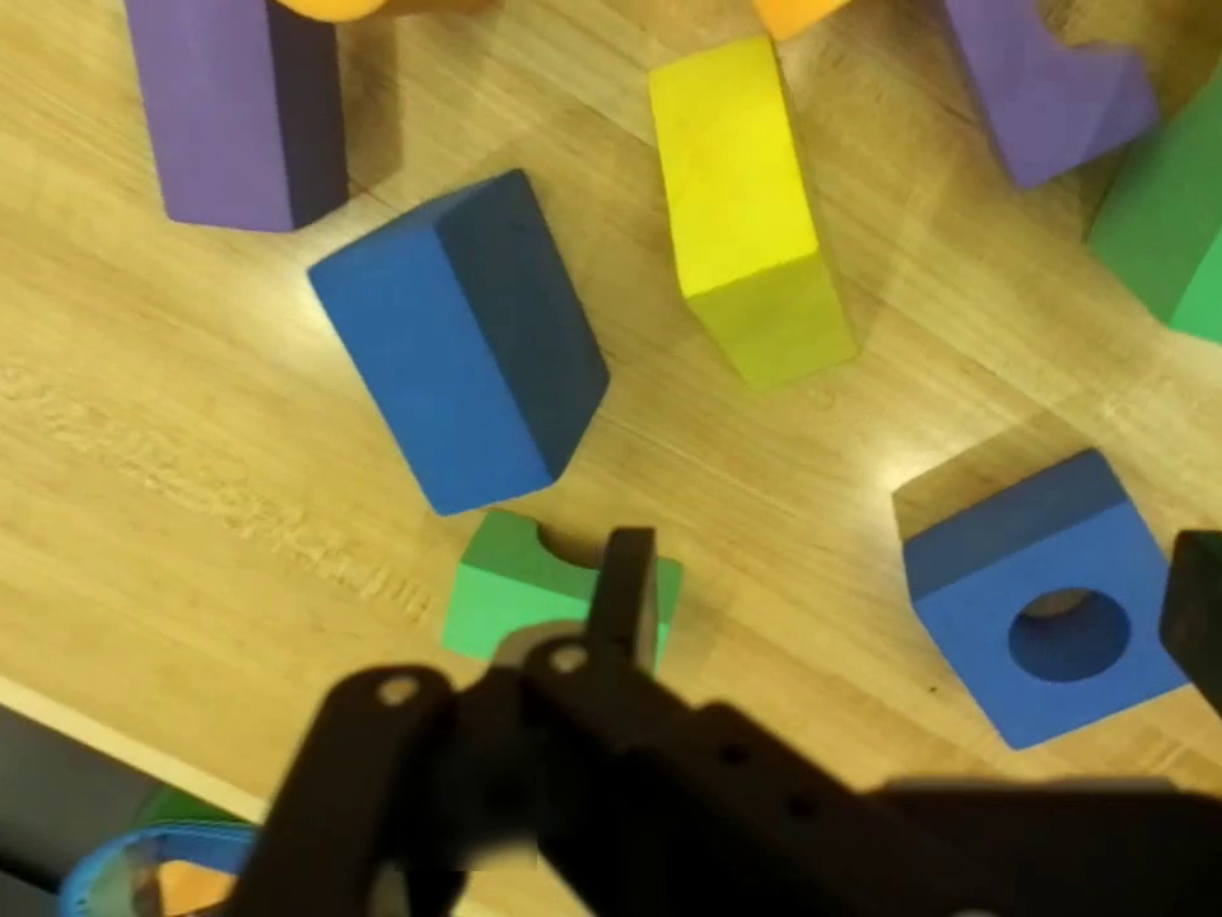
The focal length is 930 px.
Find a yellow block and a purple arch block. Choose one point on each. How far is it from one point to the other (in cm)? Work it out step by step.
Yellow block: pixel (754, 269), depth ≈ 24.3 cm
Purple arch block: pixel (1064, 97), depth ≈ 23.1 cm
Difference across the image ≈ 8.7 cm
Depth difference = 24.3 - 23.1 = 1.2 cm
Distance = √(difference across the image² + depth difference²) = √(8.7² + 1.2²) = 8.8 cm
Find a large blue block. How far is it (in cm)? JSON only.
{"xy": [448, 294], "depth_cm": 22.7}
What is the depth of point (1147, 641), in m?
0.304
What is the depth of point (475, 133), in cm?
28.5
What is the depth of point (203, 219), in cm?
26.5
